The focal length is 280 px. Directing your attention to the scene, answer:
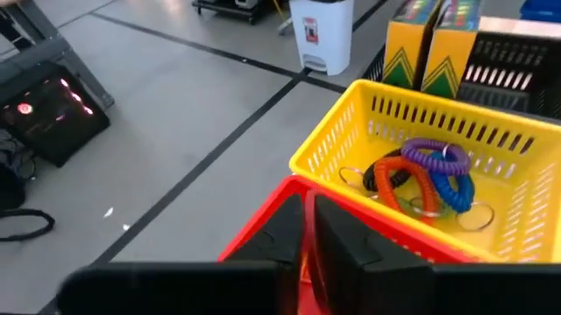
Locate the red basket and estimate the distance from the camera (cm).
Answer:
(412,238), 15.6 cm

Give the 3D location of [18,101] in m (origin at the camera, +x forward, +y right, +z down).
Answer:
(1.694, -1.592, -0.356)

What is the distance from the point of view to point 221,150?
1.692 metres

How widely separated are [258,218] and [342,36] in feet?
6.042

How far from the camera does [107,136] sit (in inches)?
78.57

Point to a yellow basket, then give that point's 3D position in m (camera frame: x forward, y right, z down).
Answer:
(351, 108), at (0.247, 0.059, -0.045)

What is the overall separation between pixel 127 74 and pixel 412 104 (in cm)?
283.9

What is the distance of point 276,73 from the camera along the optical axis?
6.962 feet

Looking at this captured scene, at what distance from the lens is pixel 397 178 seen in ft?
0.723

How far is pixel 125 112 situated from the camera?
2.153 meters

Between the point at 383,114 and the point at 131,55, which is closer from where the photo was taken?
the point at 383,114

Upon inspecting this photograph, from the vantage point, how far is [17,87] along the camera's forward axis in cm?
167.1

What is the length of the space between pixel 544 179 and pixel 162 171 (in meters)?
1.734

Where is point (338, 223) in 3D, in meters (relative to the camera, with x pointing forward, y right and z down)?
(0.079, 0.016, 0.018)

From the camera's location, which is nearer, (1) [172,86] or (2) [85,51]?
(1) [172,86]

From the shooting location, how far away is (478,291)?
35mm

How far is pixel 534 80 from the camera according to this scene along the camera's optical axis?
0.269 m

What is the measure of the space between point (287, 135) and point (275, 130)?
0.090m

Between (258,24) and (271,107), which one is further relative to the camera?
(258,24)
